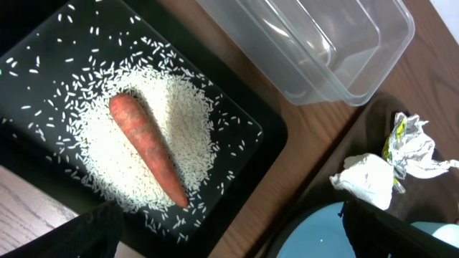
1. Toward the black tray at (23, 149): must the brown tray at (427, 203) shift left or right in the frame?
left
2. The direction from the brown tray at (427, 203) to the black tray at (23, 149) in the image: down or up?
up
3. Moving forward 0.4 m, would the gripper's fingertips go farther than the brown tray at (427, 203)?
yes
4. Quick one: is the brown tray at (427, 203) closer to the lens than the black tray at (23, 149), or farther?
farther
